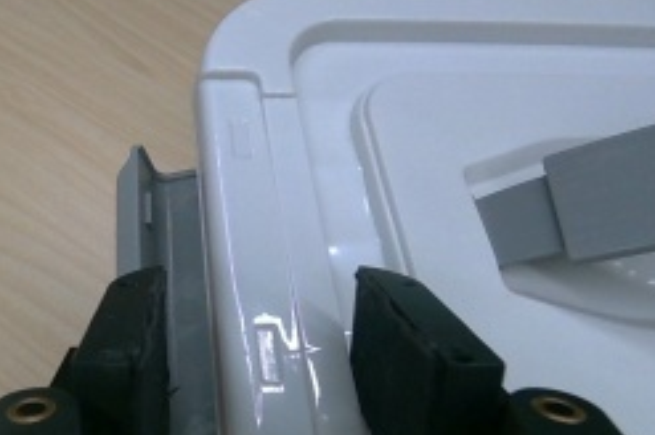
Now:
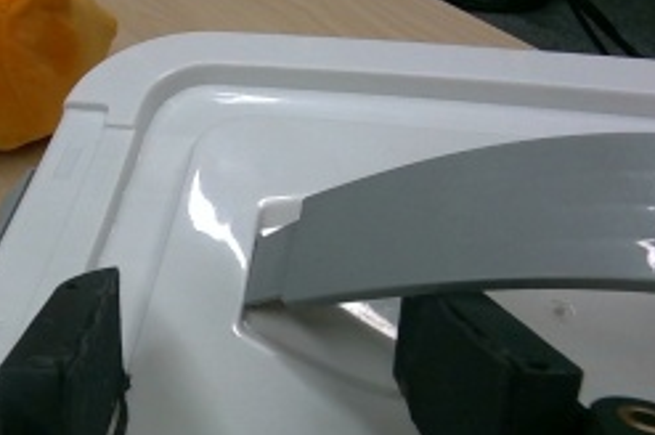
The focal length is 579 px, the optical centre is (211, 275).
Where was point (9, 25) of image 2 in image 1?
out of view
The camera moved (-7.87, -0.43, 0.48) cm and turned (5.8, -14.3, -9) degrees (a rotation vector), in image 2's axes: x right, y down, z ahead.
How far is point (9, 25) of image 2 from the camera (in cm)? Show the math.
Match in image 1: out of view, so can't triangulate
Depth ≈ 25.7 cm
